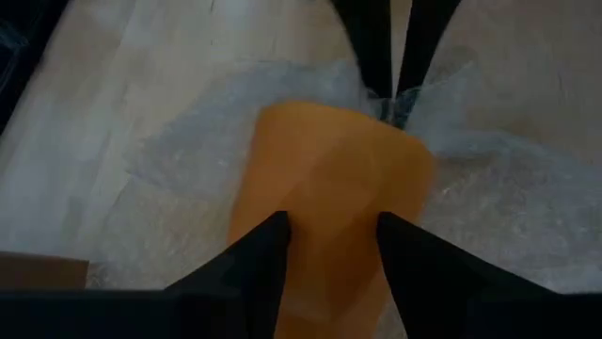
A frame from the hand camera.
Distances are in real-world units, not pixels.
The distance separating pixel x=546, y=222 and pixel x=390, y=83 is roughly 9.1 cm.
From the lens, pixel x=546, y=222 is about 13.0 cm away.
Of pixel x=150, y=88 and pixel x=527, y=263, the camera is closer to pixel x=527, y=263.
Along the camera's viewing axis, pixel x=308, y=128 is 10.1 cm out.
